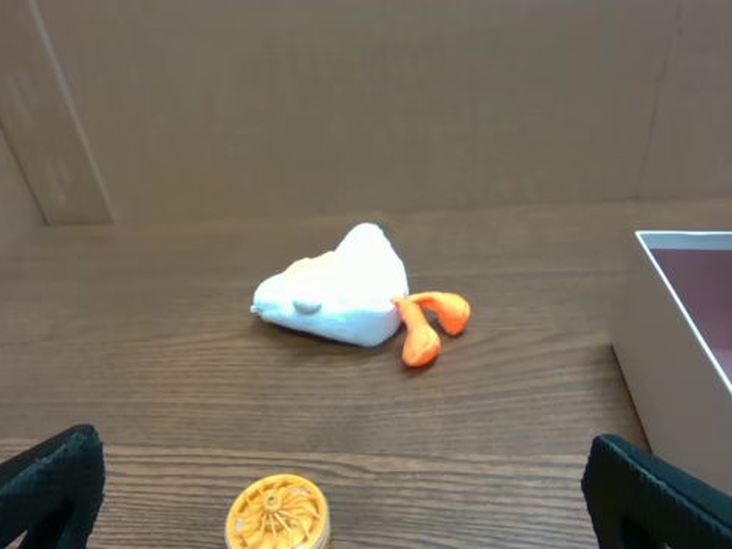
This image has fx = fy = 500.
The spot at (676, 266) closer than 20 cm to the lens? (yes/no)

No

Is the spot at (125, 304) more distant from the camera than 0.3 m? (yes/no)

Yes

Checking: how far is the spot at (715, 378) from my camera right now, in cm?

20.7 cm

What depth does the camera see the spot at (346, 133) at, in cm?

57.5 cm

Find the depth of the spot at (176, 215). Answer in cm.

65.0 cm

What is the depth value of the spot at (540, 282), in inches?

17.7 in

